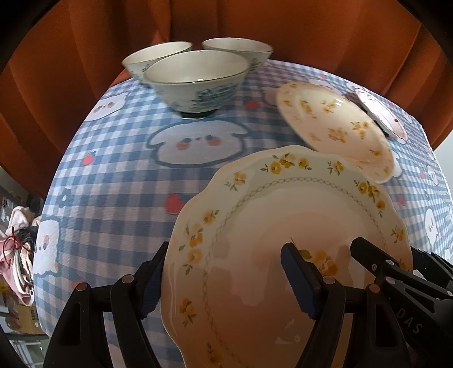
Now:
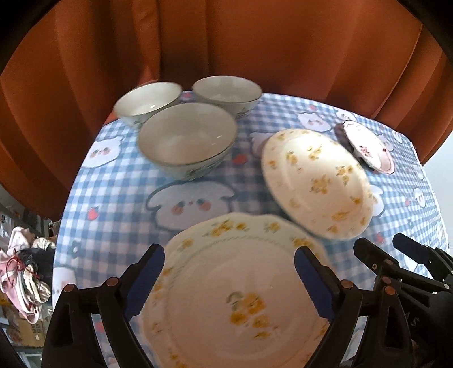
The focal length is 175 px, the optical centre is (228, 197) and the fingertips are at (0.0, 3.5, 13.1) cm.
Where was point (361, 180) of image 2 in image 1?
[378, 135]
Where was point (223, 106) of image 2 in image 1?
[234, 52]
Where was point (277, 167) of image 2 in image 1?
[292, 105]
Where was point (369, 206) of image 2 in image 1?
[390, 159]
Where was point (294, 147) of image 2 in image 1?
[308, 98]
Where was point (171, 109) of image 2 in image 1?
[180, 54]
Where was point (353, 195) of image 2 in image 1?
[372, 149]
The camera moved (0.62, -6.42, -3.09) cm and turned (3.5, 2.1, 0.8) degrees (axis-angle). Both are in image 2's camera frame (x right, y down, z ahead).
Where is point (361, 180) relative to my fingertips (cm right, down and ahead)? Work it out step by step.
Same point in image 1: (378, 135)
Lens distortion: too large to triangulate
Depth by eye: about 24.1 cm
Right of the camera: about 23.4 cm
Down from the camera: about -3.1 cm
From the fingertips = (right, down, depth) - fingertips = (23.4, -3.1, 24.1) - (0.0, 3.5, 13.1) = (23.4, -6.6, 11.0) cm
Between the fingers? no
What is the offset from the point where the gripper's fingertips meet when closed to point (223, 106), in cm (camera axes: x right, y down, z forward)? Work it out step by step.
Same point in image 1: (234, 52)
Lens distortion: too large to triangulate
Depth by eye: about 24.4 cm
Right of the camera: about -0.7 cm
Down from the camera: about -14.3 cm
From the fingertips = (right, down, depth) - fingertips = (-0.7, -14.3, 24.4) - (0.0, 3.5, 13.1) = (-0.7, -17.8, 11.3) cm
Between the fingers? no
